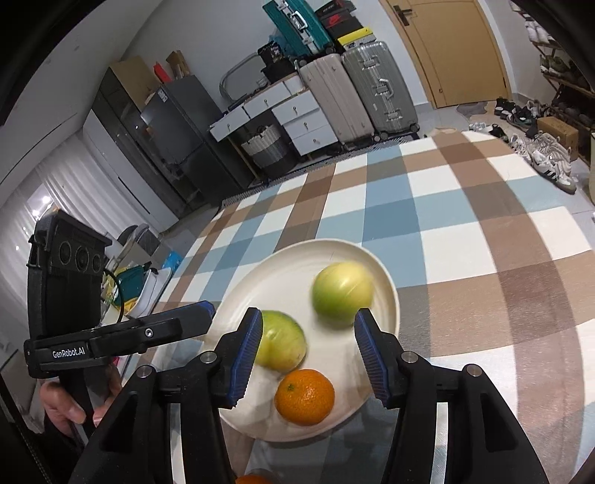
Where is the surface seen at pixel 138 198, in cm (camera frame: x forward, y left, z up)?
(270.1, 261.8, 92.3)

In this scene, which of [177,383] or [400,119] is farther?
[400,119]

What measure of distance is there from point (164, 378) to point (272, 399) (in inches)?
5.07

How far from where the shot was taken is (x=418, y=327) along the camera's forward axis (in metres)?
0.15

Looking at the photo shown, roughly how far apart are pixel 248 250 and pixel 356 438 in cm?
31.0

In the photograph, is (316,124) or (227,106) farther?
(227,106)

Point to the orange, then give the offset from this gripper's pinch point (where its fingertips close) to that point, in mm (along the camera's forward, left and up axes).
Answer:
[305, 397], offset (-4, 3, -51)

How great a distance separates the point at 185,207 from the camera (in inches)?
108.91

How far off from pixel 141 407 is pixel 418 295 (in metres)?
0.19

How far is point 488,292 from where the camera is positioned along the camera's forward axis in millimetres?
138

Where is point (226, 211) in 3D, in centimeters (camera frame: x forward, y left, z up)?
(57.0, 21.8, 12.5)

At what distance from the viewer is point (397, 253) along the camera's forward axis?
21.4 cm

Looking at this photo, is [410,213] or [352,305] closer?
[352,305]

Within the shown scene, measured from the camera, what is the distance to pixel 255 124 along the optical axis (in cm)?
194.5

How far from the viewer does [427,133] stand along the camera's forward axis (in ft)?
4.03

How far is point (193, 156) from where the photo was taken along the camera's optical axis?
1937 millimetres

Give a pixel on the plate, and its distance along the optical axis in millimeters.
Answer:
[298, 261], 256 millimeters

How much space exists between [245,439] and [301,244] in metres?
0.21

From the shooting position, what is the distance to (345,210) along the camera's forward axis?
1.008 ft
